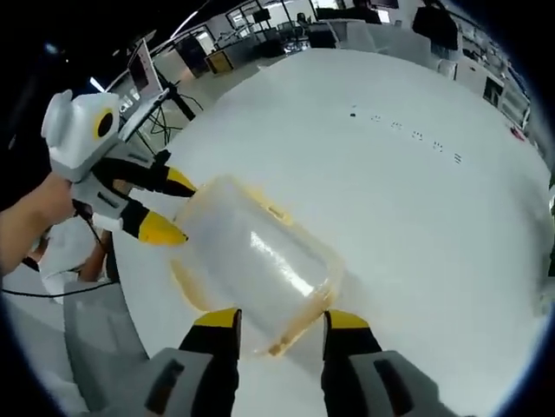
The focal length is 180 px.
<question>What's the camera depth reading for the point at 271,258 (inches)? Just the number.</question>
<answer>8.6</answer>
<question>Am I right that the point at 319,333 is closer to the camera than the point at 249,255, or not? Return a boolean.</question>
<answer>True</answer>
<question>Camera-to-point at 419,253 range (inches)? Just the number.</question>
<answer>6.4</answer>
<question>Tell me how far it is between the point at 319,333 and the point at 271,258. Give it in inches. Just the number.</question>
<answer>4.1</answer>
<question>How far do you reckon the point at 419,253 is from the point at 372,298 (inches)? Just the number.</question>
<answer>3.0</answer>
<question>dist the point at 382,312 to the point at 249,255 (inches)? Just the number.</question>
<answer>6.8</answer>
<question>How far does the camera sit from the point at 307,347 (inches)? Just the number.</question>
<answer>6.3</answer>
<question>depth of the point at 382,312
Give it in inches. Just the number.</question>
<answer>6.0</answer>
